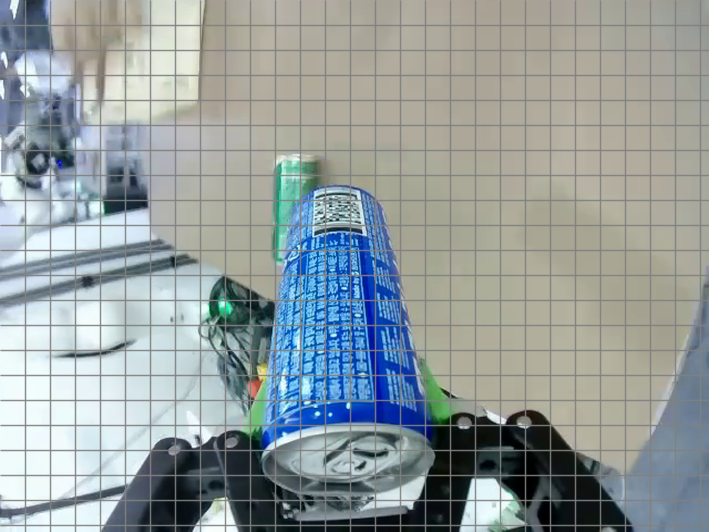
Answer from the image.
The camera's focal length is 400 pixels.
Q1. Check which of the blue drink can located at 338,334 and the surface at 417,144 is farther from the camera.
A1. The farther one is the surface at 417,144.

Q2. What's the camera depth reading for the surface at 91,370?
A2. Roughly 67.7 inches from the viewpoint.

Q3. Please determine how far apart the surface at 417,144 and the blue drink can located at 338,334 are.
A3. Just about 11.7 inches.

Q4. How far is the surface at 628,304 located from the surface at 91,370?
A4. Approximately 86.8 inches.

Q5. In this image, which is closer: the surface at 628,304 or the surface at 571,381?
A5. The surface at 628,304.

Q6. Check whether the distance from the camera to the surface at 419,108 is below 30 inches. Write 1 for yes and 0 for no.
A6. 1

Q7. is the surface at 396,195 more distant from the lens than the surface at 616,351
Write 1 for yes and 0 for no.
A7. 1

